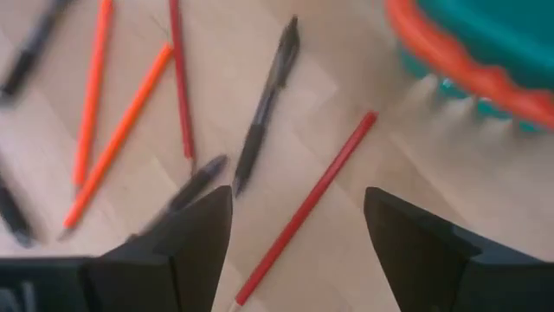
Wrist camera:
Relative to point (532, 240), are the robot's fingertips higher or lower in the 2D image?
higher
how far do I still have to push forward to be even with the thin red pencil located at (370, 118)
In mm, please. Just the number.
94
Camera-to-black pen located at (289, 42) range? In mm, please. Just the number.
209
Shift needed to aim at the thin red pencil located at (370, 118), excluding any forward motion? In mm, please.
53 right / 12 up
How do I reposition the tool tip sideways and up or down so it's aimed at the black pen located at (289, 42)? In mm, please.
1 left / 60 up
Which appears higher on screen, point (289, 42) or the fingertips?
point (289, 42)
